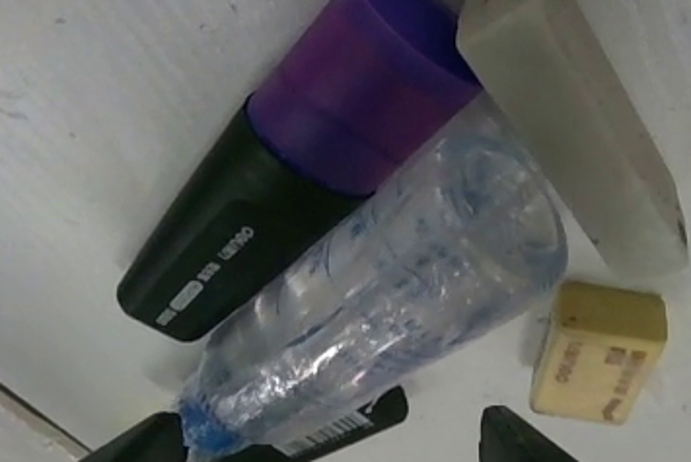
### Cropping in from just one edge, from which edge, top or bottom, would the white eraser at pixel (x=530, y=45) survive longer than the yellow eraser at pixel (x=608, y=334)?
Bottom

### If a level laser beam moves downward across the image from its top, which of the yellow eraser at pixel (x=608, y=334) or the white eraser at pixel (x=530, y=45) does it cross first?
The white eraser

### If this were one lens of a stereo pair, which would show the larger disparity between left and right images: the white eraser at pixel (x=530, y=45) or the yellow eraser at pixel (x=608, y=334)?
The white eraser

